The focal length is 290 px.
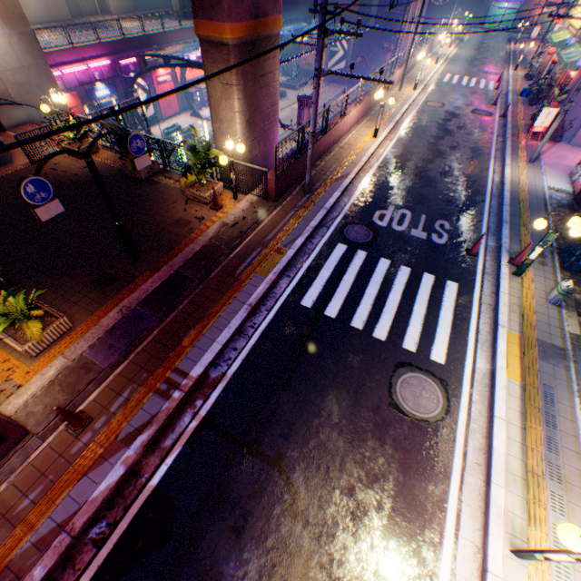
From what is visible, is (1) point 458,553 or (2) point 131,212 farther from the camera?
(2) point 131,212

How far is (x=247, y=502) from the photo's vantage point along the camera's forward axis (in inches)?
211

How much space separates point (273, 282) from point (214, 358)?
9.62ft

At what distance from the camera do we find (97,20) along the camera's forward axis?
38969 millimetres

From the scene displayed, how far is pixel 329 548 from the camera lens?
16.4 ft

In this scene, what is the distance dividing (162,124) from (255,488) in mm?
36499

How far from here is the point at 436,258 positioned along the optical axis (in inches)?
396

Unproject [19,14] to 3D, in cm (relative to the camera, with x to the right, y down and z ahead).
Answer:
(-1530, -1561, 1641)

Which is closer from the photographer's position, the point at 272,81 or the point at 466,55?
the point at 272,81

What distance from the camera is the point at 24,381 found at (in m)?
6.28

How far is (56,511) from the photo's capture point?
16.4ft

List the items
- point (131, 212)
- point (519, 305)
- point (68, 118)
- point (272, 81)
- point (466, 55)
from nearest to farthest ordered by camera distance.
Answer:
1. point (519, 305)
2. point (131, 212)
3. point (272, 81)
4. point (68, 118)
5. point (466, 55)

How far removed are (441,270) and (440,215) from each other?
339 centimetres

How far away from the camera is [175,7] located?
3909cm

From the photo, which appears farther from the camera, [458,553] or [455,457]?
[455,457]

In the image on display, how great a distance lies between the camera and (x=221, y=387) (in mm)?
6773

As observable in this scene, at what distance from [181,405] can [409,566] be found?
514 centimetres

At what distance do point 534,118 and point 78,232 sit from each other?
2441cm

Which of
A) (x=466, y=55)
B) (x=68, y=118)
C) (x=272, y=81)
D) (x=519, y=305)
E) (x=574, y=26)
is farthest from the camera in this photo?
(x=466, y=55)

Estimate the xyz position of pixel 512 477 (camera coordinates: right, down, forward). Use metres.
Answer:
(4.29, 3.60, 5.61)

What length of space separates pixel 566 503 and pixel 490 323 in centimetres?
421

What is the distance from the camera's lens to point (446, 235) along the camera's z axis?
35.9 ft

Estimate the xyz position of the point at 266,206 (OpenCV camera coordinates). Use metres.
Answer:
(-0.93, -3.23, 11.19)
